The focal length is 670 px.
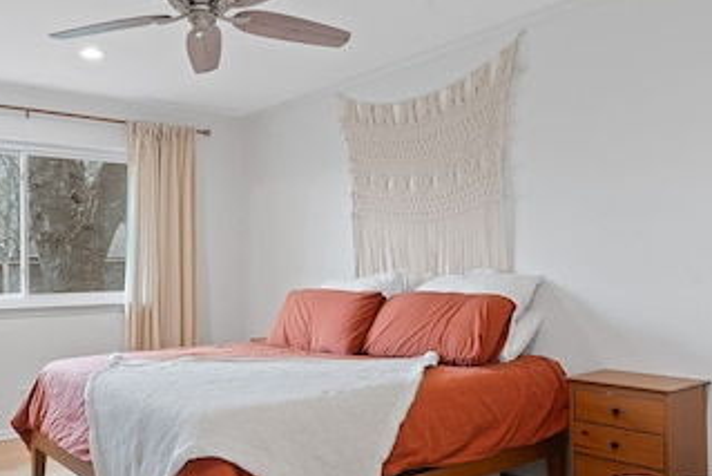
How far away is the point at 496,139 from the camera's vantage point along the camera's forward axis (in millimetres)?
3848

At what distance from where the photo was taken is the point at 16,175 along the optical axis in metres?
4.58

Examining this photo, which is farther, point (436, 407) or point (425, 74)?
point (425, 74)

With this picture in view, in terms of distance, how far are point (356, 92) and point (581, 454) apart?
2.74m

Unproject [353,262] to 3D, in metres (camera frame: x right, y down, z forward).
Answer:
(-0.03, 0.18, 4.60)

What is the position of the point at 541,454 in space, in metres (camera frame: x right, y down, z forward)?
(0.88, 1.05, 3.28)

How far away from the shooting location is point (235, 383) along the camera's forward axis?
2.65m

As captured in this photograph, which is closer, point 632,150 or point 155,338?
point 632,150

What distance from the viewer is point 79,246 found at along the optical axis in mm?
4845

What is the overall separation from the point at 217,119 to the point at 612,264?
3.39m

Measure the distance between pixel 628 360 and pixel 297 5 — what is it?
2.32m

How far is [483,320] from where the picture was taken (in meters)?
3.32

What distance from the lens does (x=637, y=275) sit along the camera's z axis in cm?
330

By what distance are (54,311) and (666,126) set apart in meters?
3.91

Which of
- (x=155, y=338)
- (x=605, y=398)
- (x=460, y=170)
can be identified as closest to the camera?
(x=605, y=398)

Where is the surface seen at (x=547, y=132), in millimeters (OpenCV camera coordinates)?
(969, -524, 3659)

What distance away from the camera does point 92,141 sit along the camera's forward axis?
15.8 feet

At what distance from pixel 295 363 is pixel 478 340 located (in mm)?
883

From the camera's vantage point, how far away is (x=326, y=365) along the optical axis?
10.3ft

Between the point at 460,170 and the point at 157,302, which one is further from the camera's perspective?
the point at 157,302

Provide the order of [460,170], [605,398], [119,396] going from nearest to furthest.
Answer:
[119,396], [605,398], [460,170]

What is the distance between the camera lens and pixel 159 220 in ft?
16.4

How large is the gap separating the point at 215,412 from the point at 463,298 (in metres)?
1.73
